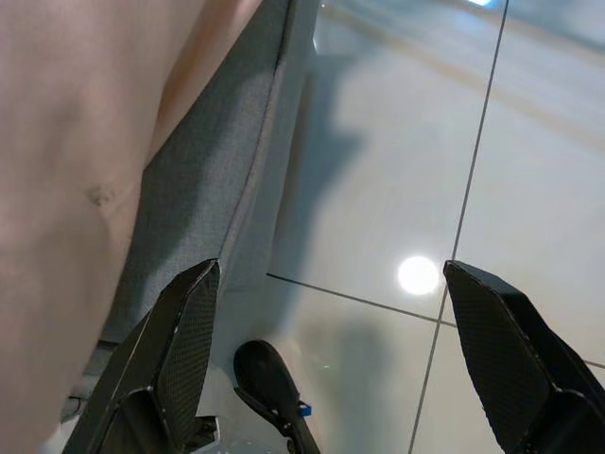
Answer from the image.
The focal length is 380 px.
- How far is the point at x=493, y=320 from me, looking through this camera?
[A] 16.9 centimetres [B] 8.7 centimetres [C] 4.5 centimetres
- B
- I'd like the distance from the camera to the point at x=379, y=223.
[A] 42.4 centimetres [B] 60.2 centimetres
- B
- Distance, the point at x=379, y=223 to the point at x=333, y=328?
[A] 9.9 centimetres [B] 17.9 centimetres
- B
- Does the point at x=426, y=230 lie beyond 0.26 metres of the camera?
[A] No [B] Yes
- B
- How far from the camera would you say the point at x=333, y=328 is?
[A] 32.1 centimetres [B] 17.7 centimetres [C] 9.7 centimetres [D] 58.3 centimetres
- D
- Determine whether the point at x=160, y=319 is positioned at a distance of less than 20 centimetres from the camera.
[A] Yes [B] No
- A
